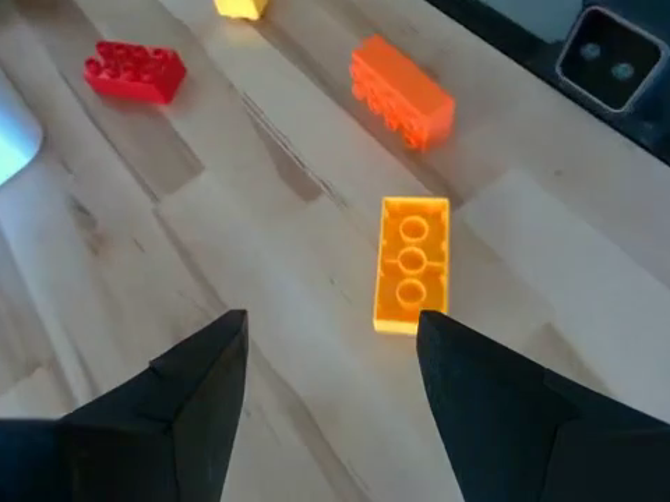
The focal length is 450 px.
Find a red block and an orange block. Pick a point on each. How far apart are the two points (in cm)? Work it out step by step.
Red block: pixel (138, 71), depth ≈ 30.3 cm
Orange block: pixel (412, 265), depth ≈ 21.3 cm
Difference in the image plane ≈ 20.7 cm
Depth difference = 30.3 - 21.3 = 9.0 cm
Straight-line distance = sqrt(difference in the image plane^2 + depth difference^2) = sqrt(20.7^2 + 9.0^2) = 22.6 cm
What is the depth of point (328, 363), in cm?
22.6
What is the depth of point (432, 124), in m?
0.239
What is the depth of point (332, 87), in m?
0.289
